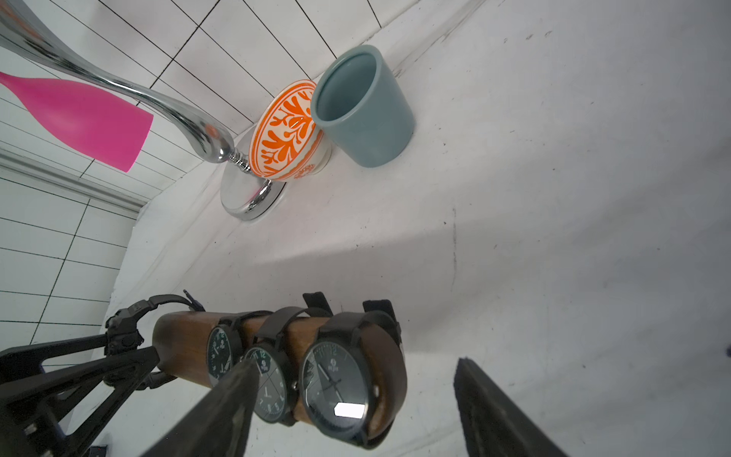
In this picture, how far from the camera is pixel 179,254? 0.485 meters
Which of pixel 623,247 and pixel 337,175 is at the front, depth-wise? pixel 623,247
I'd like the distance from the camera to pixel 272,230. 0.339 meters
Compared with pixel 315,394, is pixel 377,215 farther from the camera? yes
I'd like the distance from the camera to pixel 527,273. 0.165 meters
